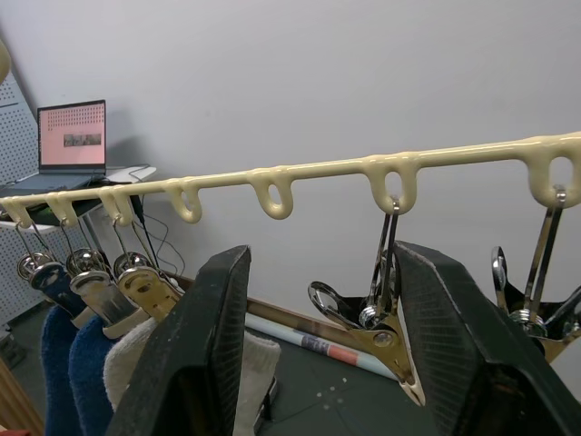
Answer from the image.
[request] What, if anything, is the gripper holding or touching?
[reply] It doesn't appear to be holding anything; its jaws are open, with a metal clip hanging near the right one.
[request] Is the laptop located at column 73, row 139 less than 100 inches away from where the picture was taken? (yes/no)
[reply] Yes
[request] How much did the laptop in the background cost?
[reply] Can't tell from the photo
[request] How far from the camera would you say the point at column 490, row 312 is in inches? Leave out the unit.
[reply] 2.6
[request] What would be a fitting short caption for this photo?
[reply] Gripper at a hanging rack with clips
